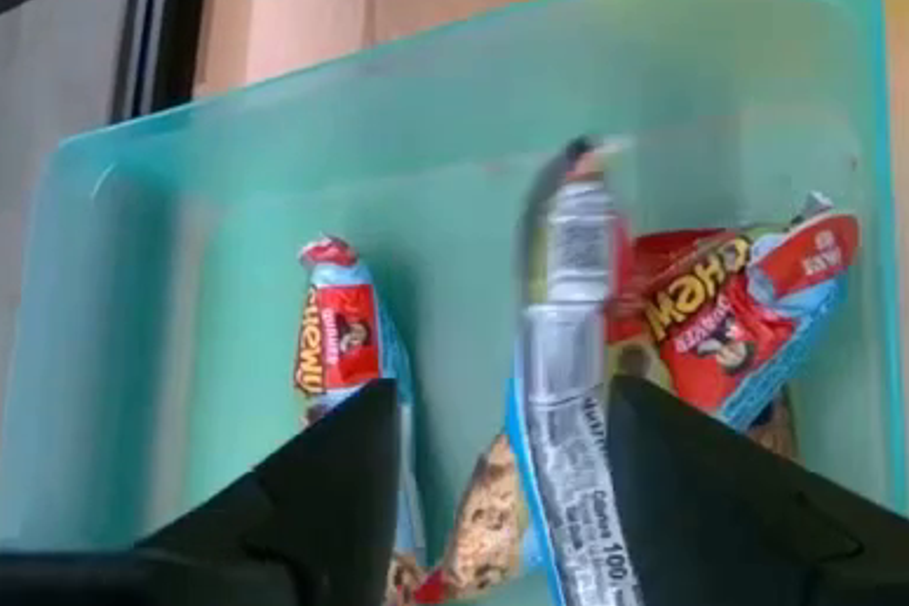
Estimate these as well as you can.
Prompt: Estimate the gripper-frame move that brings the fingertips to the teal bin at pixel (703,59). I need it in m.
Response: Right by 0.051 meters; up by 0.044 meters; forward by 0.088 meters.

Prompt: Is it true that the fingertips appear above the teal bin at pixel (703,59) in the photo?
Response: No.

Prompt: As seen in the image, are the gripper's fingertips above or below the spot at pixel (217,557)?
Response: Above.

